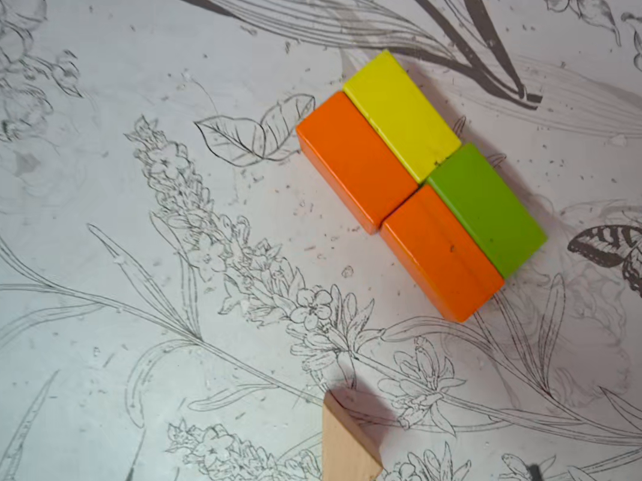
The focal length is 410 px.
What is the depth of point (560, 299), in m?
0.23
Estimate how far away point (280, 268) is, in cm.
22.2
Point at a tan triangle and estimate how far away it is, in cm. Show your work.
Location: (352, 465)
Endpoints: (322, 464), (381, 464)
Span in pixels = 381 - 322 = 59 px
Physical span ~ 2.8 cm
Distance = focal length * physical span / span in pixels = 410 * 2.8 / 59 = 19.5 cm
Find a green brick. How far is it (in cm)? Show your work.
Location: (472, 190)
Endpoints: (446, 158), (527, 259)
Span in pixels = sqrt((527 - 446)**2 + (259 - 158)**2) = 129 px
Physical span ~ 6.1 cm
Distance = focal length * physical span / span in pixels = 410 * 6.1 / 129 = 19.4 cm
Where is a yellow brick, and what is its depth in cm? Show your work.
Location: (381, 89)
Endpoints: (363, 67), (440, 163)
Span in pixels = sqrt((440 - 363)**2 + (163 - 67)**2) = 123 px
Physical span ~ 5.8 cm
Distance = focal length * physical span / span in pixels = 410 * 5.8 / 123 = 19.3 cm
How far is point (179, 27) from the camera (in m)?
0.23
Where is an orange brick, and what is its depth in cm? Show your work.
Location: (456, 277)
Endpoints: (402, 206), (480, 306)
Span in pixels = sqrt((480 - 402)**2 + (306 - 206)**2) = 127 px
Physical span ~ 5.9 cm
Distance = focal length * physical span / span in pixels = 410 * 5.9 / 127 = 19.0 cm
